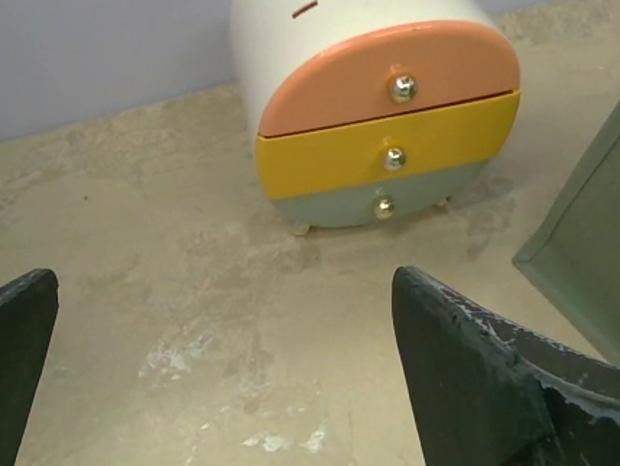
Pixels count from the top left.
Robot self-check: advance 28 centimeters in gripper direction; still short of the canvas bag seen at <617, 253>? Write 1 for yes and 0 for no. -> 0
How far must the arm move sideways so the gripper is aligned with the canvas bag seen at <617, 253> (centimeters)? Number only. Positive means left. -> -29.4
